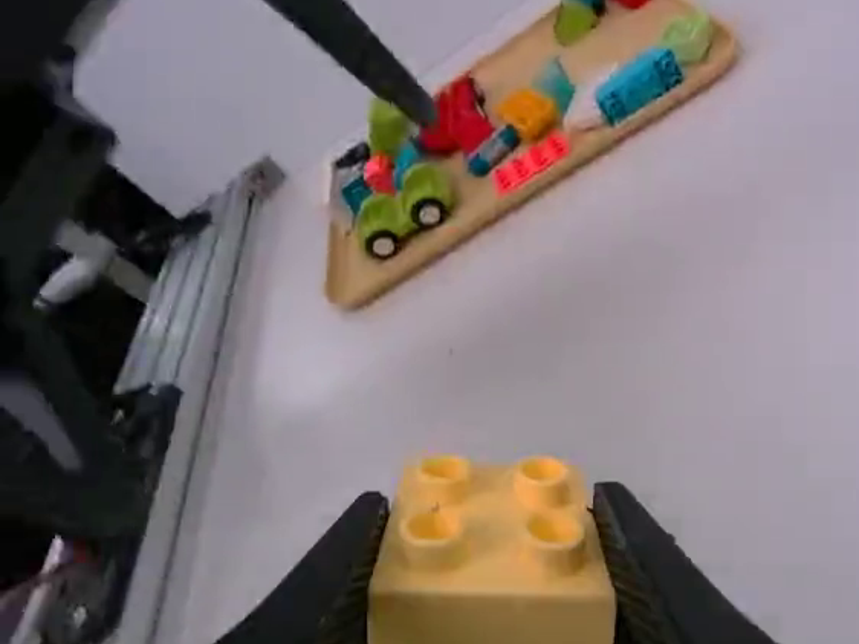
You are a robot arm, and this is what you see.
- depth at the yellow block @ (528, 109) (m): 0.497
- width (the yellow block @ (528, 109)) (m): 0.037
